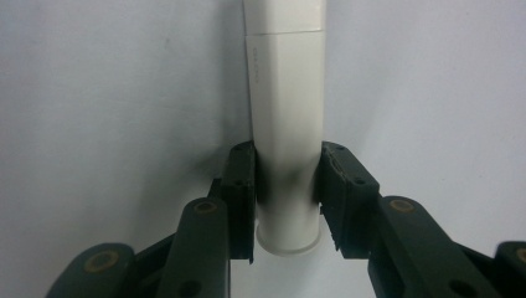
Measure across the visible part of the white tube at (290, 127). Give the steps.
Real span ~ 2.2 cm
Edges: (252, 127), (323, 127)
Apparent span = 323 - 252 = 71 px
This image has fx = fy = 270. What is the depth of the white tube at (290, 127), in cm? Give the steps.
Depth = focal length * real span / apparent span = 270 * 2.2 / 71 = 8.4 cm
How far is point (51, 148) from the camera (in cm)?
8.1
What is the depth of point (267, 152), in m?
0.08
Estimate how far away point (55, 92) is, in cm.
7.6
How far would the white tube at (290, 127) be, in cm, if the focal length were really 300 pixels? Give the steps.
Depth = focal length * real span / apparent span = 300 * 2.2 / 71 = 9.3 cm
